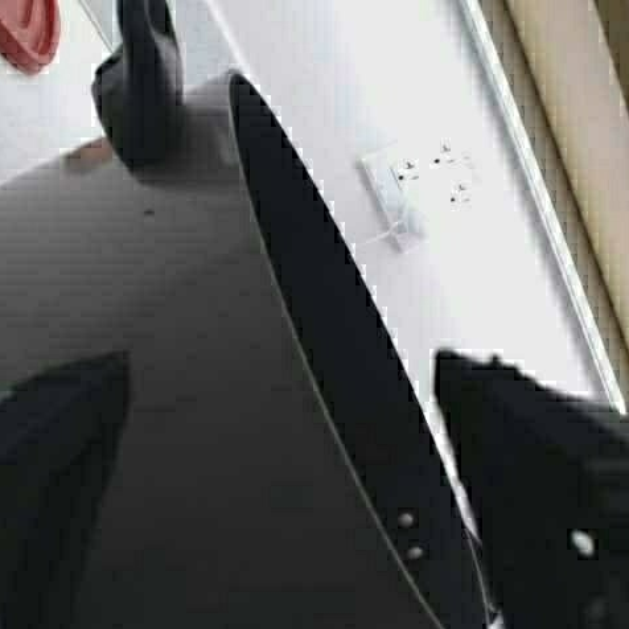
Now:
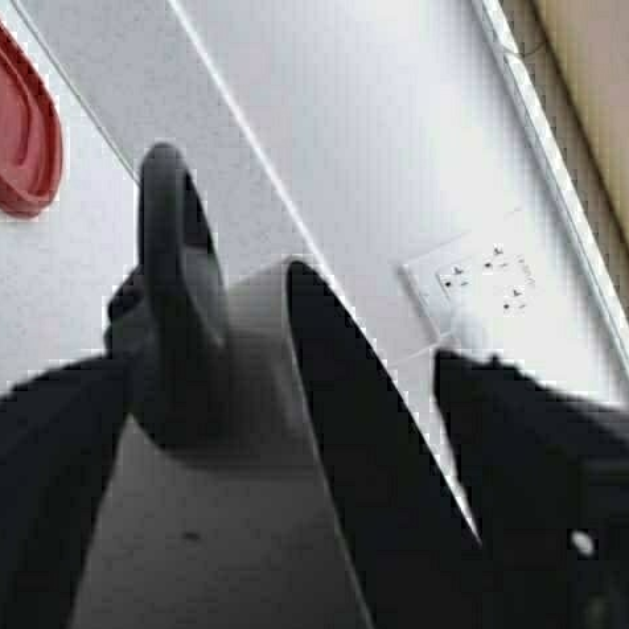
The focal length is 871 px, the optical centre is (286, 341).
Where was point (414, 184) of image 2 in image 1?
[372, 83]
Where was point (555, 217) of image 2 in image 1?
[498, 118]
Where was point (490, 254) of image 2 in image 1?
[439, 151]
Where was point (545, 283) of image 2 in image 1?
[488, 179]
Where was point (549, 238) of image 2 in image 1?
[492, 138]
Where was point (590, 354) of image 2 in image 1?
[528, 248]
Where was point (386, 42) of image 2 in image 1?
out of view
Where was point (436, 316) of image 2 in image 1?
[391, 210]
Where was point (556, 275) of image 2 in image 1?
[499, 172]
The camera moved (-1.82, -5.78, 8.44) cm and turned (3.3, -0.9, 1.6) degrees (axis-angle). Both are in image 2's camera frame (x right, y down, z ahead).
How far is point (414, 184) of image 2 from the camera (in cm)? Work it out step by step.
In image 1: (372, 83)
Lens distortion: small
Corrected for the turn = (372, 83) rotated by (-3.3, 0.9, -1.6) degrees = (378, 134)
Shift in y = 134 - 184 = -50 px
Pixels from centre = 134 - 341 = -207 px
Depth = (focal length * move down - pixels from centre * move ahead) / shift = (871 * (-5.78) - (-207) * 8.44) / (-50) = (-5034.38 - (-1747.08)) / (-50) = -3287.3 / (-50) = 65.7 cm
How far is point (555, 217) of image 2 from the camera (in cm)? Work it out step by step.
In image 1: (498, 118)
Lens distortion: small
Corrected for the turn = (498, 118) rotated by (-3.3, 0.9, -1.6) degrees = (504, 164)
Shift in y = 164 - 217 = -53 px
Pixels from centre = 164 - 341 = -177 px
Depth = (focal length * move down - pixels from centre * move ahead) / shift = (871 * (-5.78) - (-177) * 8.44) / (-53) = (-5034.38 - (-1493.88)) / (-53) = -3540.5 / (-53) = 66.8 cm
